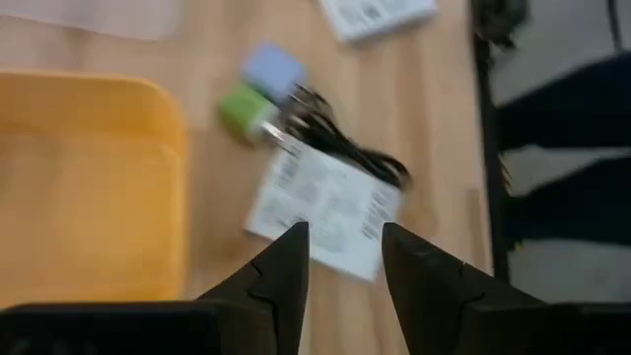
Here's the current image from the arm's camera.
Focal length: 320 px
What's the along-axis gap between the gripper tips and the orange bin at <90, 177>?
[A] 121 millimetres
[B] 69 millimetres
A
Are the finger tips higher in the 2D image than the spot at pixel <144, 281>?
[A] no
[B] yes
B
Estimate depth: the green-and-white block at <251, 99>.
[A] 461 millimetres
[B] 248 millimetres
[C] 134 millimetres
B
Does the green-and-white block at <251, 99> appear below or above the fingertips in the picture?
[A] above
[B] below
A
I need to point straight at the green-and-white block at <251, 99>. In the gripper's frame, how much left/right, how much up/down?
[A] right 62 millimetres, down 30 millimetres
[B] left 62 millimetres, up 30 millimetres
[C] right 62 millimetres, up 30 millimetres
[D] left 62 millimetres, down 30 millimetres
B
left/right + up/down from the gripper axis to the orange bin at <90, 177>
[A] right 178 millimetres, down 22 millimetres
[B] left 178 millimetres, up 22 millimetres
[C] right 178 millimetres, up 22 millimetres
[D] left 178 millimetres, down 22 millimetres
D
